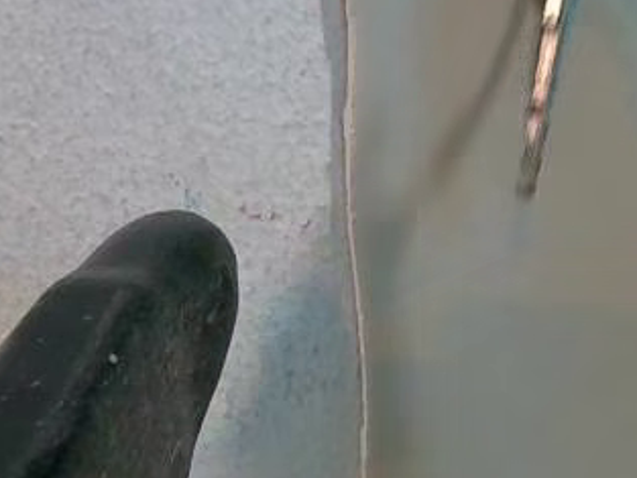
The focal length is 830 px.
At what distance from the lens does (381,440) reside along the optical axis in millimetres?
182

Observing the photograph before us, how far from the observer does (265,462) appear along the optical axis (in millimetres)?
174

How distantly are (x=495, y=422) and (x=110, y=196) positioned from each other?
9.9 cm

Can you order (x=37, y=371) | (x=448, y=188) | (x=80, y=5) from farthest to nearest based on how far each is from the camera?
(x=448, y=188) → (x=80, y=5) → (x=37, y=371)

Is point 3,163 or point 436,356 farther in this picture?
point 436,356

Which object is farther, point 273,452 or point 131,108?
point 273,452

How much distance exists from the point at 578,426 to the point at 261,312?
0.088 meters

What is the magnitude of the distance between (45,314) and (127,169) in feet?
0.255

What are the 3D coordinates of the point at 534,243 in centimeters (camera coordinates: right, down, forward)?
(4.7, 0.1, 17.7)

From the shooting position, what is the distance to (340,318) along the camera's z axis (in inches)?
6.68

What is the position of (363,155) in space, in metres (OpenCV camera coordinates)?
(0.009, -0.016, 0.161)

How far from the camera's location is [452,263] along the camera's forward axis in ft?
0.568

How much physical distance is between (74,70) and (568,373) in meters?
0.127

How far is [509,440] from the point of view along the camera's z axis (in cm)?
19.2

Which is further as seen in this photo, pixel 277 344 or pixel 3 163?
pixel 277 344

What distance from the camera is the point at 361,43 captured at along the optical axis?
0.154 m

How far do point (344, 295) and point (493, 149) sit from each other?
4.3cm

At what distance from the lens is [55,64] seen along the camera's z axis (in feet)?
0.465

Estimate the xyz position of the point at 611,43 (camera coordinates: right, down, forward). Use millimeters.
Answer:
(62, -41, 166)

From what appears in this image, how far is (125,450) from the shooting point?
2.81 inches

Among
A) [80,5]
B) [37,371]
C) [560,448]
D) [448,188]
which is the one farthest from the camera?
[560,448]

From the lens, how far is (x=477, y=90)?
0.532 feet

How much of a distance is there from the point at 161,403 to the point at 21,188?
0.258 ft
